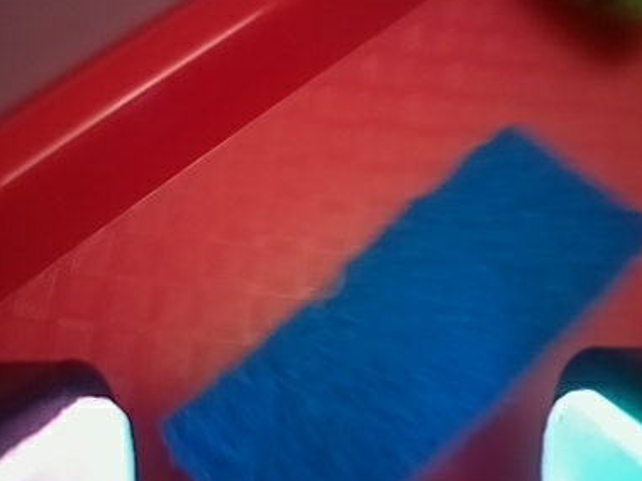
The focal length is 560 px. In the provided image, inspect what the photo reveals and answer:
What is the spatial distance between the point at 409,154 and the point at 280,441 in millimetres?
67

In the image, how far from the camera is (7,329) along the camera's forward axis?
0.391 ft

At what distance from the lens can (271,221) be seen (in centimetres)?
12.4

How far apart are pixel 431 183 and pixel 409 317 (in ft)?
0.100

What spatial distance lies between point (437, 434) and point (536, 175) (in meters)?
0.061

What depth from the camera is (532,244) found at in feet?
0.402

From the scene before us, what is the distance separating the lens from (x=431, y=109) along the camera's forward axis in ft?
0.428

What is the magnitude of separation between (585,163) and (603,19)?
40 mm

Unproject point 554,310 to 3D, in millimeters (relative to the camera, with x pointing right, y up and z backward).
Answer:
(50, -15, -119)

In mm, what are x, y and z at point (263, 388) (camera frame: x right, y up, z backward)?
(-12, -30, -116)

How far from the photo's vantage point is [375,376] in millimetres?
116

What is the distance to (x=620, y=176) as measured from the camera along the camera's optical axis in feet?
0.414

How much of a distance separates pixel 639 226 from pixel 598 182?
0.043ft

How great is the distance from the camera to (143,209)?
0.125 m

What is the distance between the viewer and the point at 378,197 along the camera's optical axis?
125 mm

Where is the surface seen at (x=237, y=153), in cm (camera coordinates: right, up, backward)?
(-1.9, 2.0, -12.8)

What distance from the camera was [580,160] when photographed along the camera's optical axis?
12.7cm
